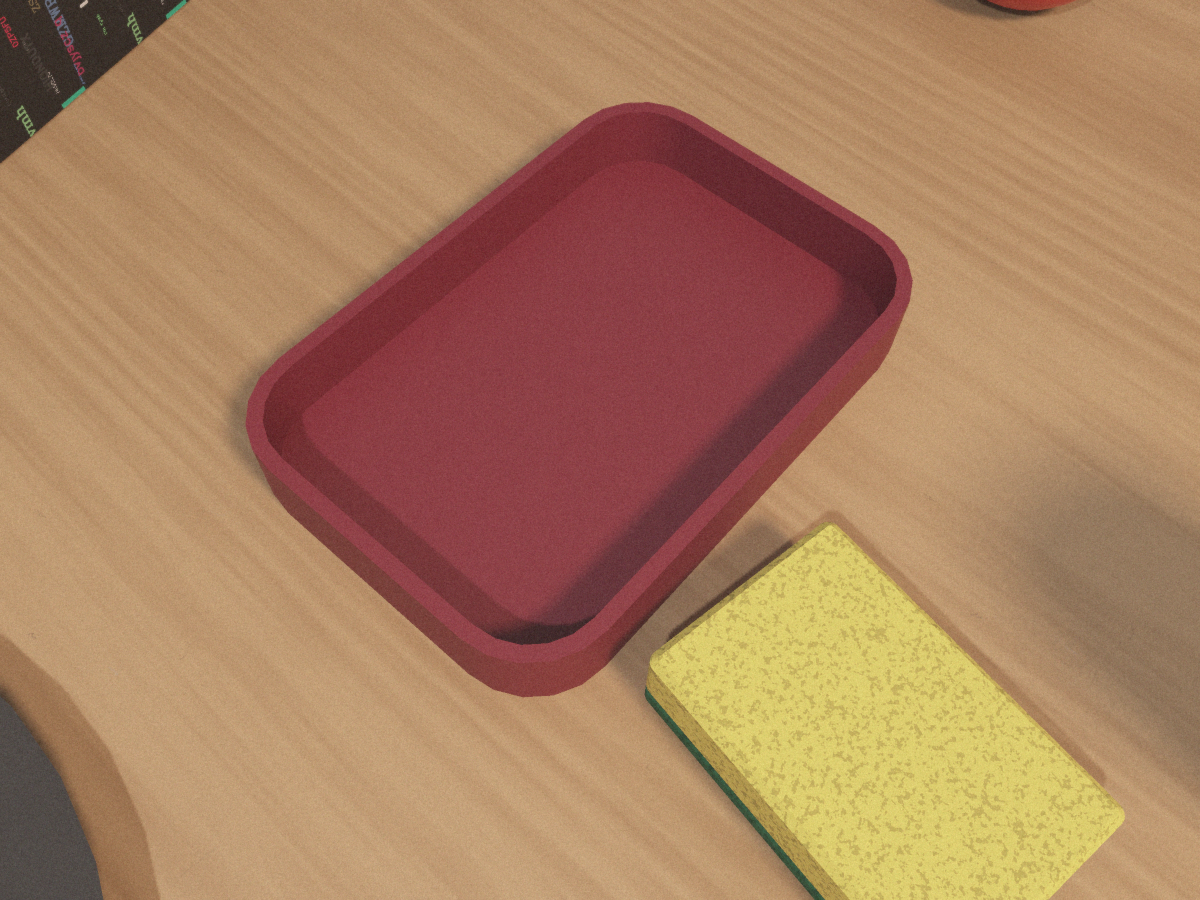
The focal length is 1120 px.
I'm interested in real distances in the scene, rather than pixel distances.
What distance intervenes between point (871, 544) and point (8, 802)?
0.21m

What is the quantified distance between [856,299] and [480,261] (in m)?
0.11

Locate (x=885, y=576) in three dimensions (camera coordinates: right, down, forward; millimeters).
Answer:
(67, 30, 262)

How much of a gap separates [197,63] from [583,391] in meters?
0.19

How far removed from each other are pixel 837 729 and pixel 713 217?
17.1cm

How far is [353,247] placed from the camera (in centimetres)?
34.3

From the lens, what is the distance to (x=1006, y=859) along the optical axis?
9.02 inches

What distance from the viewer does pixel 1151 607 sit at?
286 mm

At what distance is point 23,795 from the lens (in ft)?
0.79

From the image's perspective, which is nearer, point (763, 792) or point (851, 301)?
point (763, 792)

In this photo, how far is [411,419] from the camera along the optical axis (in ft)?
1.01

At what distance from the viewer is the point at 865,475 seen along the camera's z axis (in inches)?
11.99

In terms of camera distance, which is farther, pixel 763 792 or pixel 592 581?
pixel 592 581

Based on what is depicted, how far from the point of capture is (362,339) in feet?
1.02

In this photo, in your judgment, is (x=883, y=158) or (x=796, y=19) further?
(x=796, y=19)

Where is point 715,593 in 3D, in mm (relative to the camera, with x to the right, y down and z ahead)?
(30, 37, 286)

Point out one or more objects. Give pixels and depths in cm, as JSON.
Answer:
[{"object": "tray", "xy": [578, 390], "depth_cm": 31.4}]

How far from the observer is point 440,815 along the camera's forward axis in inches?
10.07
